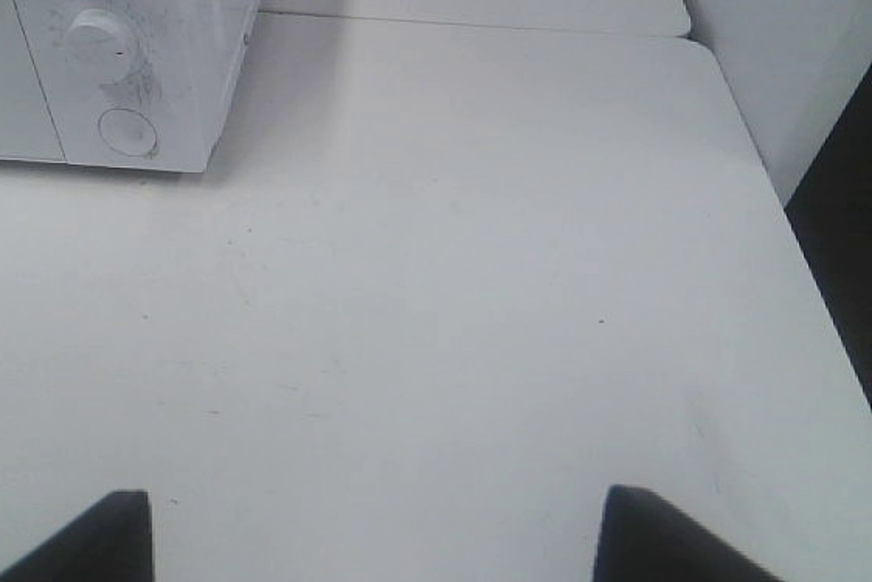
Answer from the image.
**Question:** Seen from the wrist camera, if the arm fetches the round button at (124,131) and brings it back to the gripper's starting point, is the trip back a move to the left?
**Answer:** no

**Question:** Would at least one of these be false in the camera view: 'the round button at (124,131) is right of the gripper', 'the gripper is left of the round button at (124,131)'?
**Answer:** yes

